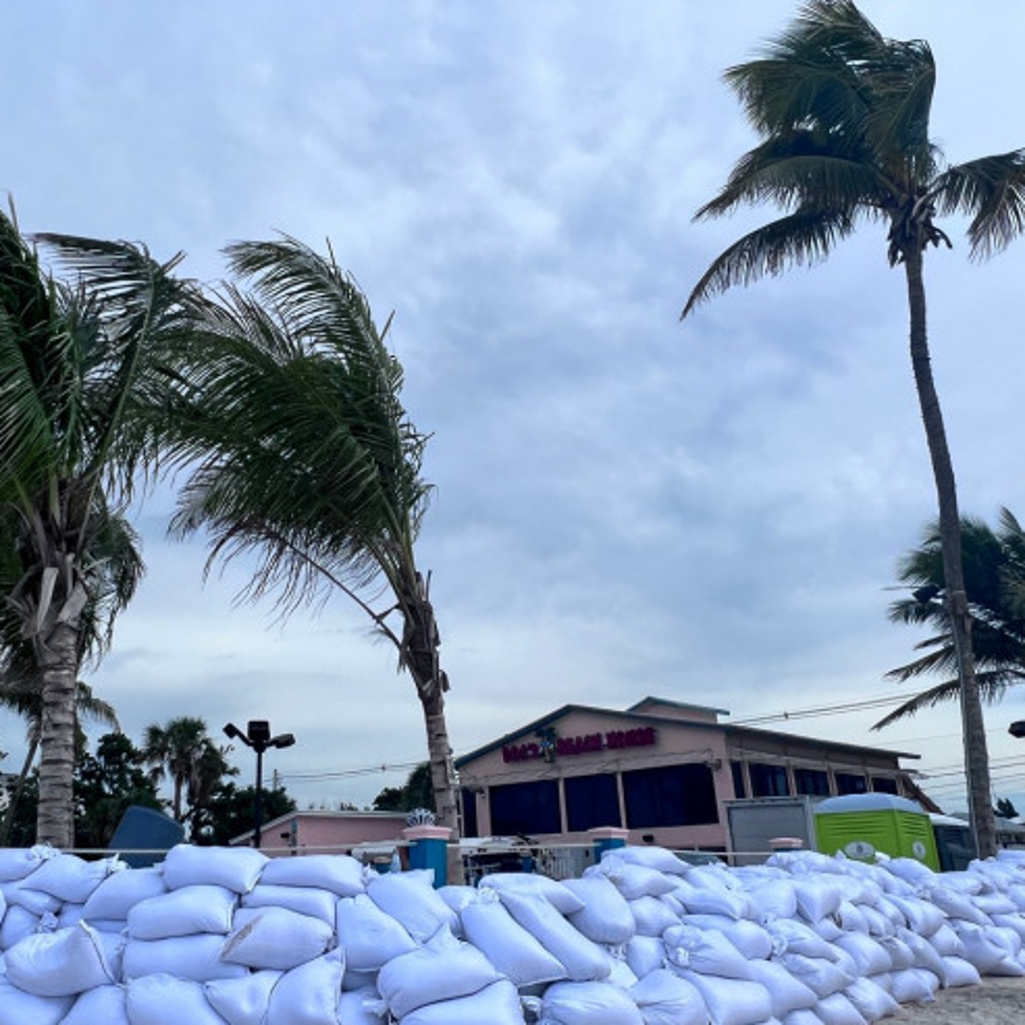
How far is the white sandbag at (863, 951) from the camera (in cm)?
602.0
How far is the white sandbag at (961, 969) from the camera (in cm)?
691.4
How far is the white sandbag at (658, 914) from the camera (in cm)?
497.3
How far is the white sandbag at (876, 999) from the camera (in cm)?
578.5
